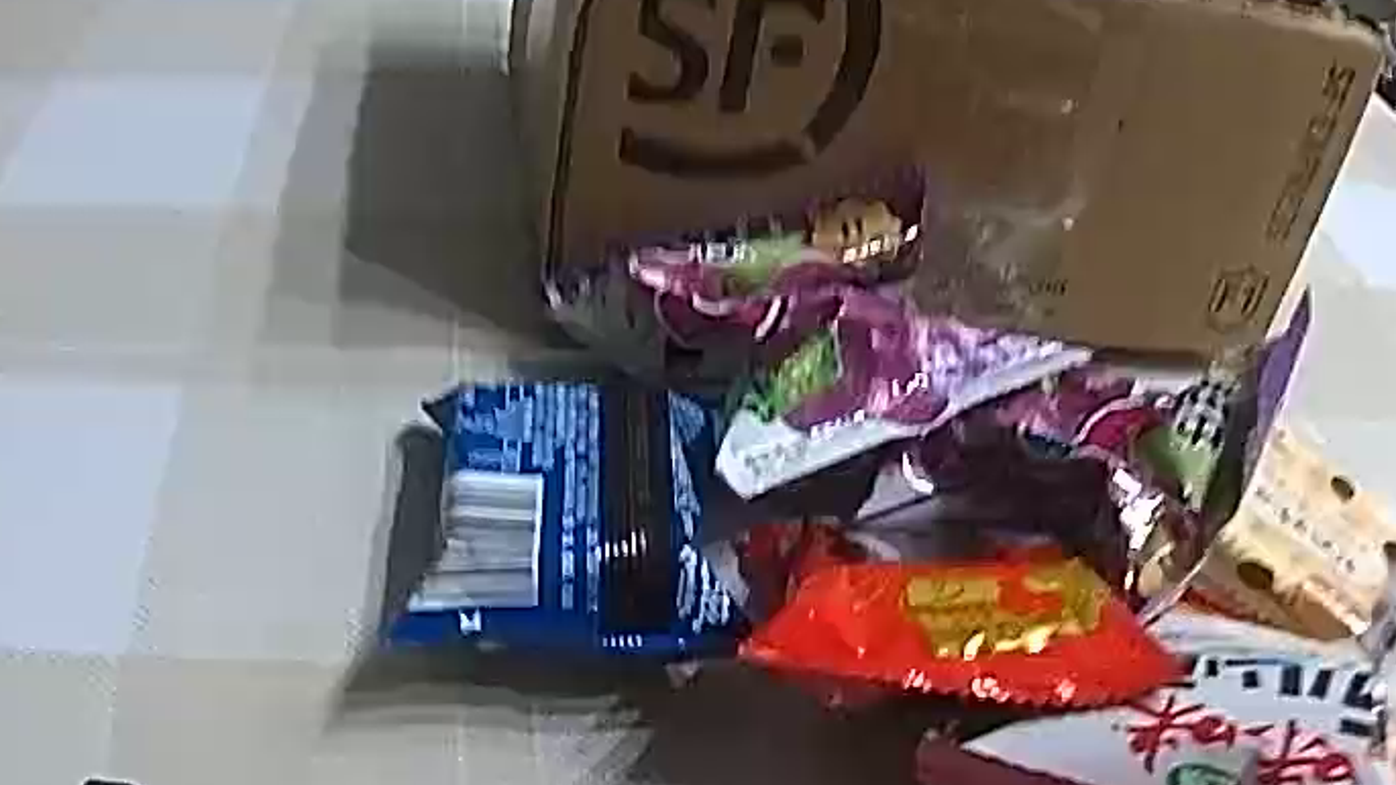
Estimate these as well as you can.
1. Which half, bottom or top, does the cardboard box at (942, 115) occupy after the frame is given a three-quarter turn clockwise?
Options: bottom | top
top
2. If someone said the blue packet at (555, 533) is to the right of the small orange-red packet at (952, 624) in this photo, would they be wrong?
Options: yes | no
yes
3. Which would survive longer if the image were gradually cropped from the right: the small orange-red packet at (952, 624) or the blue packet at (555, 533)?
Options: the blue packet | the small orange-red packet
the blue packet
